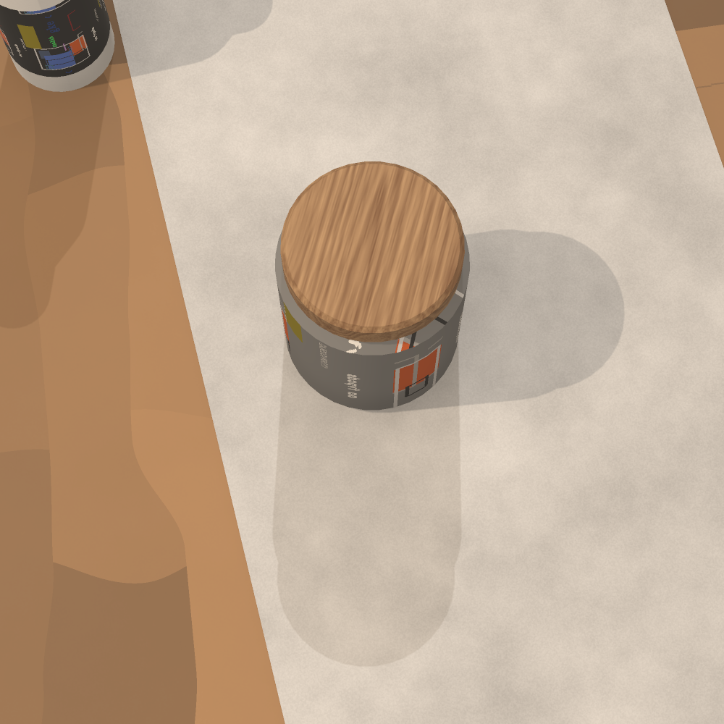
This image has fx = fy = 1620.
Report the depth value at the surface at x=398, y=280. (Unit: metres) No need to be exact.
approximately 0.62 metres
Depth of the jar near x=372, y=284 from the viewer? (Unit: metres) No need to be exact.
approximately 0.62 metres
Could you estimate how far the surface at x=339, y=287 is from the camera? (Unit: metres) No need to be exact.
approximately 0.62 metres
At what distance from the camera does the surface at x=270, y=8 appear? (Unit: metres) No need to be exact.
approximately 0.77 metres
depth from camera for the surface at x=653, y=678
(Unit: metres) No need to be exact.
approximately 0.68 metres
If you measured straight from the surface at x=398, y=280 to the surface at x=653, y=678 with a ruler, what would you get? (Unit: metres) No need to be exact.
approximately 0.20 metres
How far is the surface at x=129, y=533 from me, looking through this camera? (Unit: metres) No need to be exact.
approximately 0.70 metres
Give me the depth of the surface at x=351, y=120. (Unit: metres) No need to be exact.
approximately 0.75 metres
